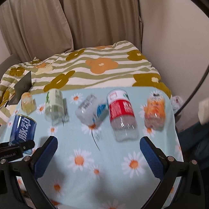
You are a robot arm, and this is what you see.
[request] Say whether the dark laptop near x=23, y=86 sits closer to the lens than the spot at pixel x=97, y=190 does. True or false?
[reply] false
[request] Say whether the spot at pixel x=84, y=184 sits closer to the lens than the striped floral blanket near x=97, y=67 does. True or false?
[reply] true
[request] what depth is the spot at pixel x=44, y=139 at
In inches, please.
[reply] I'd say 10.0in.
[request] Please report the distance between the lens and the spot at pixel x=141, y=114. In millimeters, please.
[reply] I'd estimate 284mm.
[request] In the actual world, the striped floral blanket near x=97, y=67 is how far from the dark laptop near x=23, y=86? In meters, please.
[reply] 0.730m or so.
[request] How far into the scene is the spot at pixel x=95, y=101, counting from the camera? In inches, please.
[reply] Around 10.1in.
